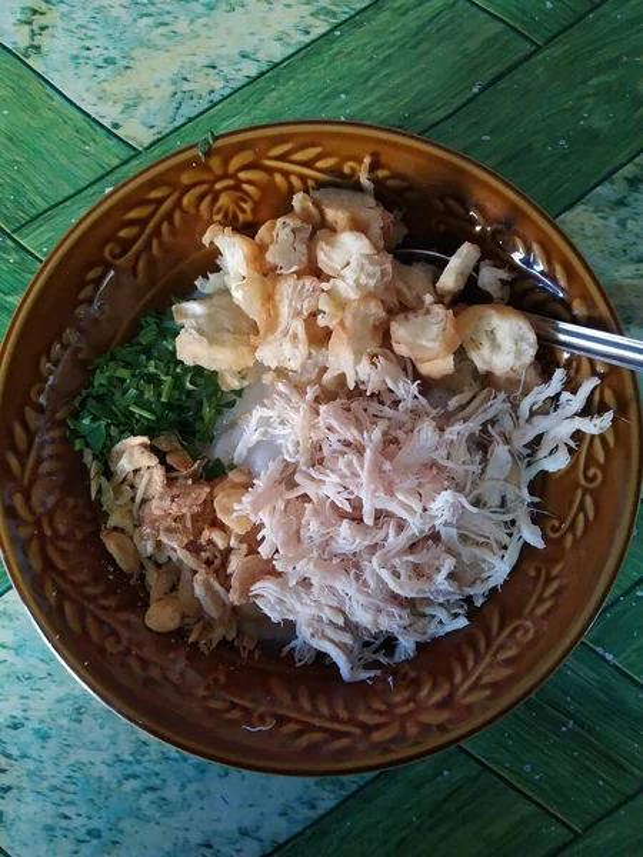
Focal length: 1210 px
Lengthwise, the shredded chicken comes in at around eleven centimetres.
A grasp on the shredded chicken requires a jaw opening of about eight centimetres.
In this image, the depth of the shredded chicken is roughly thirty-two centimetres.
